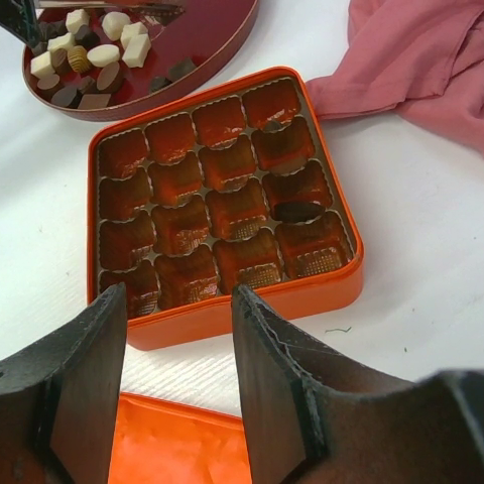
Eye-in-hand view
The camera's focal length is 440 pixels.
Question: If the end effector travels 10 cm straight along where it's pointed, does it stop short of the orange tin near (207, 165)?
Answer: yes

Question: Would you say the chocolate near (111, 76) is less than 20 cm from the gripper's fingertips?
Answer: no

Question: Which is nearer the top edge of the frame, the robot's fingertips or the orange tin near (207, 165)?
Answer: the orange tin near (207, 165)

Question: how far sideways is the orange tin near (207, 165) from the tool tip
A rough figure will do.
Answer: 2 cm right

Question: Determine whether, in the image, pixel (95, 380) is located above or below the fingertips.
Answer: below

